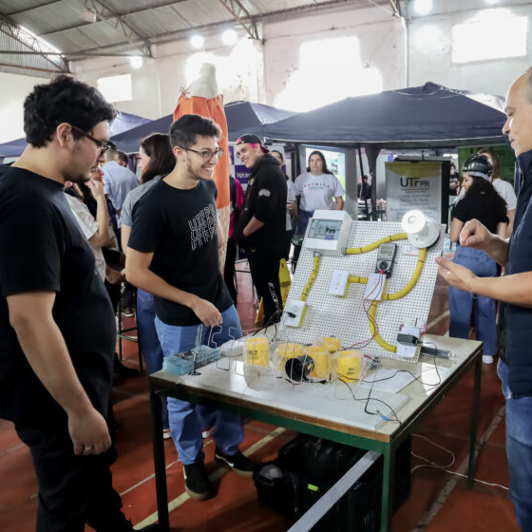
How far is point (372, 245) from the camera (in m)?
2.02
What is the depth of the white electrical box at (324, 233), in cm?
209.0
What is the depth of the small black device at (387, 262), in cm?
195.4
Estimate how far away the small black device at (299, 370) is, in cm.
164.1
